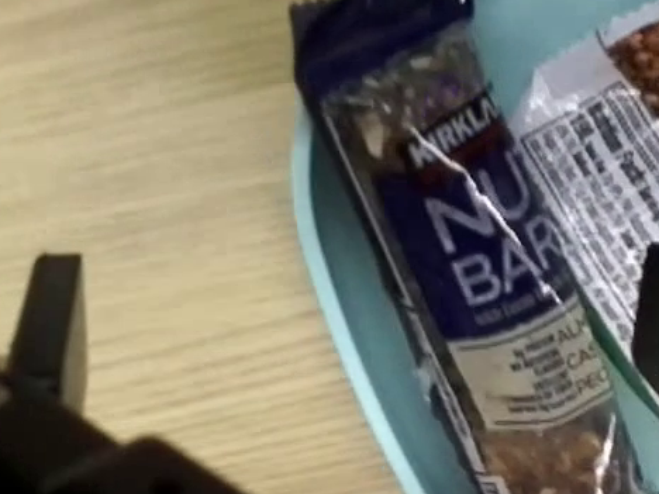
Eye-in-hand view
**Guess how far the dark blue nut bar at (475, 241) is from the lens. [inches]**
Around 8.6 in.

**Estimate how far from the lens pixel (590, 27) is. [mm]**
Around 232 mm.

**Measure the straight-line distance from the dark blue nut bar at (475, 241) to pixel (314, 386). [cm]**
Around 6.9 cm.

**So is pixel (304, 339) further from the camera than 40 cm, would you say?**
No.

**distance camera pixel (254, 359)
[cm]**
Around 26.4 cm.

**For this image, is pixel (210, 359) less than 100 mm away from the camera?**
No.

